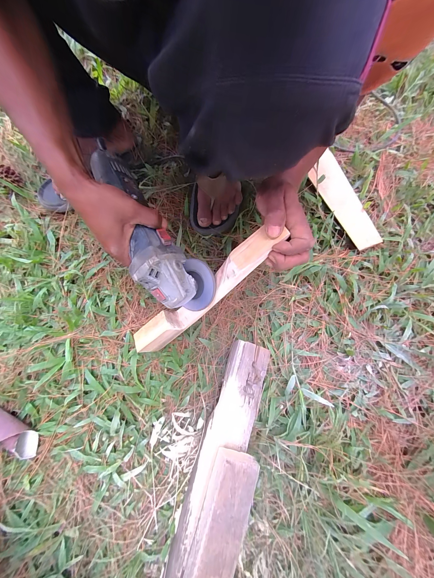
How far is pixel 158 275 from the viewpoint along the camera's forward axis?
297mm

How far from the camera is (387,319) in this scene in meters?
0.415

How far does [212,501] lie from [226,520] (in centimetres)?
2.5

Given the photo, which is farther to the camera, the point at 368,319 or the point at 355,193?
the point at 355,193

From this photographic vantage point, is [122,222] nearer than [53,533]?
Yes

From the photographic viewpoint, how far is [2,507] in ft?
1.147

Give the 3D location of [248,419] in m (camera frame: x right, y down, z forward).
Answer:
(0.050, 0.207, 0.340)

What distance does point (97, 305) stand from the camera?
43.3 centimetres

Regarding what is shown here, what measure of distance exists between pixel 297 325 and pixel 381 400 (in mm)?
203

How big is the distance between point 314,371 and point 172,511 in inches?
13.36

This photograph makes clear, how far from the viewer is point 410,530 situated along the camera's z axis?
33.9 cm

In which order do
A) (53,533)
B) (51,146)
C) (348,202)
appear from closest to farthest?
(51,146) < (53,533) < (348,202)

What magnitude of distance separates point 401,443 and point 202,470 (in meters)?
0.361

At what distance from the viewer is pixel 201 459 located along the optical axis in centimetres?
35.5

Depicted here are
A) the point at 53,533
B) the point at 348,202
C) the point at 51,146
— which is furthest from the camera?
the point at 348,202

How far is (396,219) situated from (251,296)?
37.2 cm

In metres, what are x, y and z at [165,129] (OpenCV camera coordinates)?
(-0.123, -0.383, 0.518)

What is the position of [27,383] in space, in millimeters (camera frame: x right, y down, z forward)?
(-340, 169, 387)

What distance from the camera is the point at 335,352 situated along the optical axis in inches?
16.03

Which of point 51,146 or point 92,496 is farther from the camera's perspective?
point 92,496

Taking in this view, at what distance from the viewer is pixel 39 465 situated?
37.1 centimetres

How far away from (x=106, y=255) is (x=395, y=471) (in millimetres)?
678

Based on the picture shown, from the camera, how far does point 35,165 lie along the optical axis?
516mm
